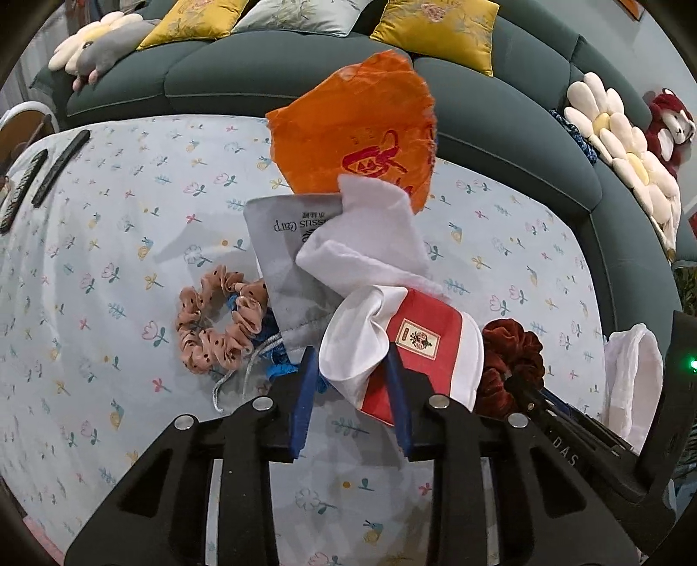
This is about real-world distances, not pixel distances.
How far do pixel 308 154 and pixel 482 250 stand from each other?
186 millimetres

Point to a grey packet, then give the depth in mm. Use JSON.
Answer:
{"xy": [283, 257], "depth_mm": 138}

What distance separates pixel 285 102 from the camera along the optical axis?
537 millimetres

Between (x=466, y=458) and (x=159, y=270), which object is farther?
(x=159, y=270)

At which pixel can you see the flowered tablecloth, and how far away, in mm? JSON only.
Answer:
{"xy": [130, 209], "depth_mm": 188}

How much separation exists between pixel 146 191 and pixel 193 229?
0.287 ft

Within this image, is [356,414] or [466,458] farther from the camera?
[356,414]

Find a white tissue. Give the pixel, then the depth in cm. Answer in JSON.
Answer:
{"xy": [370, 243], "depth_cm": 13.6}

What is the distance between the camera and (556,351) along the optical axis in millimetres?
198

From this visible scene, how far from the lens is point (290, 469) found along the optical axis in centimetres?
13.4

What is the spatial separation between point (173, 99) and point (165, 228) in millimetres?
684

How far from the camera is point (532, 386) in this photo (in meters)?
0.138

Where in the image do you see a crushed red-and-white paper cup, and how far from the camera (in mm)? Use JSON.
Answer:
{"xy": [417, 348], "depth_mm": 132}

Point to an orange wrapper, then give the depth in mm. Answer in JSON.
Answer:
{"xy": [357, 130], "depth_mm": 116}

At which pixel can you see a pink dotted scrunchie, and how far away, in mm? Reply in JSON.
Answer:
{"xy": [217, 322], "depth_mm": 165}

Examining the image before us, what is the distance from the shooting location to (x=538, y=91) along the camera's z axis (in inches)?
27.09

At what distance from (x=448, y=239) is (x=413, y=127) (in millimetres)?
127

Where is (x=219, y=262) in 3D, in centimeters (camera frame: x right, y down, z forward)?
(-9.7, -1.5, 18.4)

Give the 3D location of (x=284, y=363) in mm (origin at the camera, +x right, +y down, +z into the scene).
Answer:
(-38, 47, 148)

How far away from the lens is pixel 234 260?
187 mm

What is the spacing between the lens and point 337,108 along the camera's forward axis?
0.095 m

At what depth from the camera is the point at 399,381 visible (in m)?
0.089

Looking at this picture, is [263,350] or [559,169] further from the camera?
[559,169]
